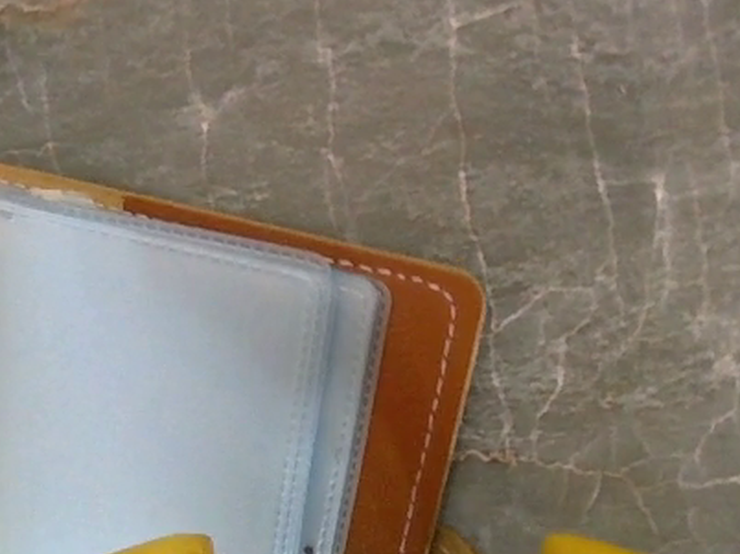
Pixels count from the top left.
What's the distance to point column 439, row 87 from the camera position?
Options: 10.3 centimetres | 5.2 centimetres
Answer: 10.3 centimetres
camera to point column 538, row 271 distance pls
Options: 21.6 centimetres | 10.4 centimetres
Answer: 10.4 centimetres
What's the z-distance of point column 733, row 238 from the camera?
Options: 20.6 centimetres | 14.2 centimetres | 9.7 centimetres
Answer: 9.7 centimetres
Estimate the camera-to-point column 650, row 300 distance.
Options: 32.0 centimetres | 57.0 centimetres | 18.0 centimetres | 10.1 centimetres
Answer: 10.1 centimetres
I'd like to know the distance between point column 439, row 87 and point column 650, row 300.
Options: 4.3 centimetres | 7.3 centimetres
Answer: 4.3 centimetres
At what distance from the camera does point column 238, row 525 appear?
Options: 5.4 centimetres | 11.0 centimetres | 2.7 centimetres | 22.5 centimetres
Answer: 11.0 centimetres
